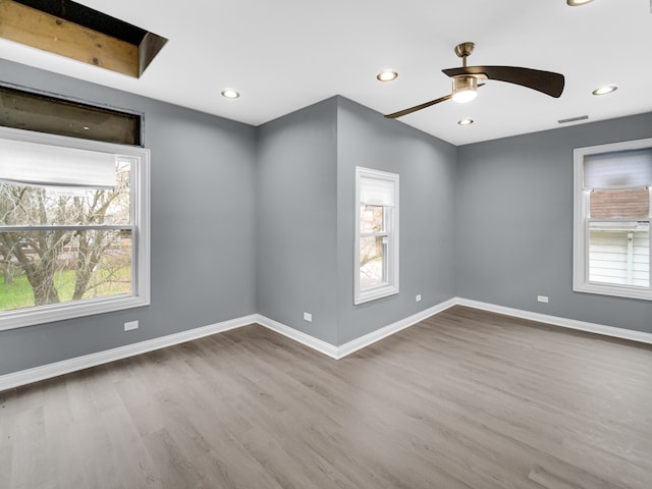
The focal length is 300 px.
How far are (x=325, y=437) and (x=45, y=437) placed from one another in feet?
6.16

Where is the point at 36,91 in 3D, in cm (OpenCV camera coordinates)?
(-257, -136, 268)

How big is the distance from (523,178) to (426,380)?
358 cm

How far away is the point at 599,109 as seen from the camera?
3588 millimetres

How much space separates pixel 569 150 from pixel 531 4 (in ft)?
10.4

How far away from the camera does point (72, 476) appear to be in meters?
1.72

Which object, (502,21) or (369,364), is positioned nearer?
(502,21)

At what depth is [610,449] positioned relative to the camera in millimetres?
1927

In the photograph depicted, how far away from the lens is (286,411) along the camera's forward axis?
7.69ft

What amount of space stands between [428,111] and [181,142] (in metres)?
2.97

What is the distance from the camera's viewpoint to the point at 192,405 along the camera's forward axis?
2.40 meters

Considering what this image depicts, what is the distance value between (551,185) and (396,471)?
443 centimetres

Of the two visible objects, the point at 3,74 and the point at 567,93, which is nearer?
the point at 3,74

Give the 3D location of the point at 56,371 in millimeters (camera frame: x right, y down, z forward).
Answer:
(-2503, 1178, 2812)

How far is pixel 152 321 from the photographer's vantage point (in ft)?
11.1

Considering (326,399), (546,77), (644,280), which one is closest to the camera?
(546,77)

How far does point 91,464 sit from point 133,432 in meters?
0.29

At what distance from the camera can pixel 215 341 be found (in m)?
3.65

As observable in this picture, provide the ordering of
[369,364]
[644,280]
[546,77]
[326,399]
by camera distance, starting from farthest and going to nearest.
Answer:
[644,280] > [369,364] > [326,399] > [546,77]

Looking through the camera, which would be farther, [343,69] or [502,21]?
[343,69]

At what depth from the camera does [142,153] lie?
10.7 ft

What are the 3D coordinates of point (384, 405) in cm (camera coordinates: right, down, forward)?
(47, 129, 242)

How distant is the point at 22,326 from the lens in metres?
2.65
